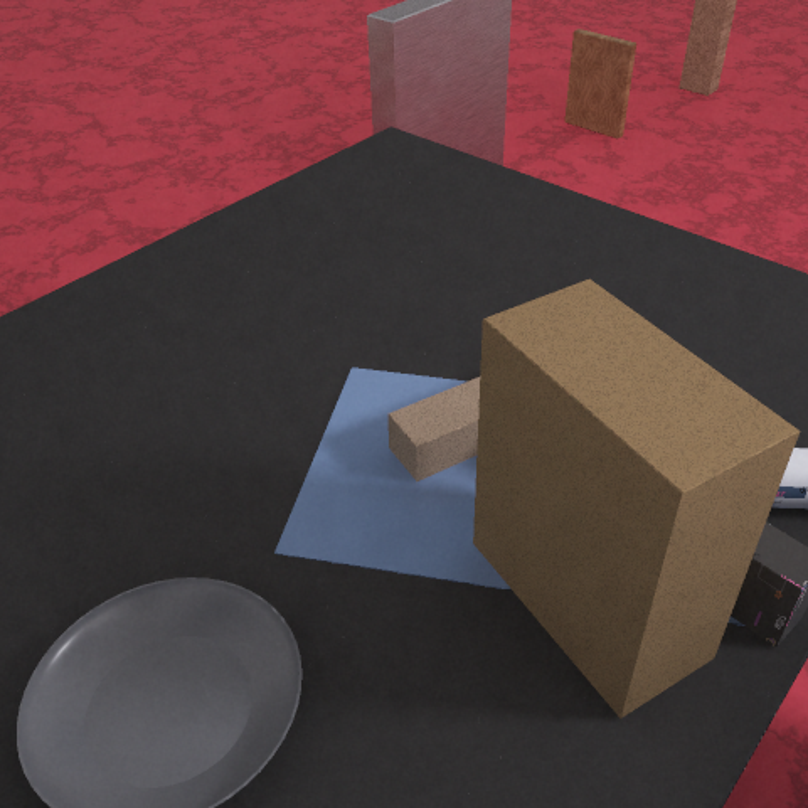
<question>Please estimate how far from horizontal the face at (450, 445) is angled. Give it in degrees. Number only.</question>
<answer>90</answer>
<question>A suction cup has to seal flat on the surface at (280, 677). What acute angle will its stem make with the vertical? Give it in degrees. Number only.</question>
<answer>29</answer>
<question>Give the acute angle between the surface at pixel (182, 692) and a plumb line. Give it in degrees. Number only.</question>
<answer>90</answer>
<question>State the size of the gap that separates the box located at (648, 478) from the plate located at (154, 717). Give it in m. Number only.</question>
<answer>0.174</answer>
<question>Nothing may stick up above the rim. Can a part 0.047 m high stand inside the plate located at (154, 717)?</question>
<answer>Nope.</answer>
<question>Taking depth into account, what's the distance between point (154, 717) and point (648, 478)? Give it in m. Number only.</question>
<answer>0.395</answer>
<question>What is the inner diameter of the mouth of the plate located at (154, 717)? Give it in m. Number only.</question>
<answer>0.192</answer>
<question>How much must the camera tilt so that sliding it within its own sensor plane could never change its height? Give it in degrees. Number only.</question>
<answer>49</answer>
